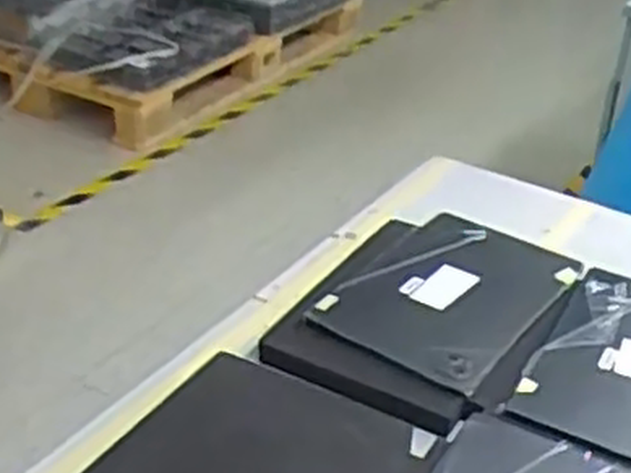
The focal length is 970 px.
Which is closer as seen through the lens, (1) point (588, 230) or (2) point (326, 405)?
(2) point (326, 405)

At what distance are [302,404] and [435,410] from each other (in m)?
0.11

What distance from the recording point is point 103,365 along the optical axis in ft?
5.37

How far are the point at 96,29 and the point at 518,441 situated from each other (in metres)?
1.86

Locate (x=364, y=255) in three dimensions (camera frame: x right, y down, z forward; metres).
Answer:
(0.048, 0.018, 0.951)

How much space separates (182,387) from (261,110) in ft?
5.61

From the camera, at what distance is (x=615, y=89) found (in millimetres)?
1857

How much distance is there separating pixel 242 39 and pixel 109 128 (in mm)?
388

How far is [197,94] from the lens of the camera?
2.49m

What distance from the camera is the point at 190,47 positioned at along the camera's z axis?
2362mm

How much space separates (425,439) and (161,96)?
1583mm

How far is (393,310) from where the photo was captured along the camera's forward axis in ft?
2.80

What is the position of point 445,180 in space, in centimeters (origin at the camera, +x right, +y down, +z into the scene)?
(14.6, -6.3, 108.9)

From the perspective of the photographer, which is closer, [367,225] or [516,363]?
[516,363]

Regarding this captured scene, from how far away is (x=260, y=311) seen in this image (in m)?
0.88

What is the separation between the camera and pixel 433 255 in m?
0.93

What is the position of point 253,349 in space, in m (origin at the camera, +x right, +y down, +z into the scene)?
(-0.052, 0.095, 0.819)

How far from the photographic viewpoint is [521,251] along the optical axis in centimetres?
94.3

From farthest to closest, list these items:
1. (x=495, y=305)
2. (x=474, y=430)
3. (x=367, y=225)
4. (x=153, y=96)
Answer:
(x=153, y=96) → (x=367, y=225) → (x=495, y=305) → (x=474, y=430)

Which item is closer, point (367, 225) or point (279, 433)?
point (279, 433)

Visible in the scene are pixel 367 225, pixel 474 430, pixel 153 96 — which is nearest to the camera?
pixel 474 430

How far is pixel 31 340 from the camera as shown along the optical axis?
5.551ft
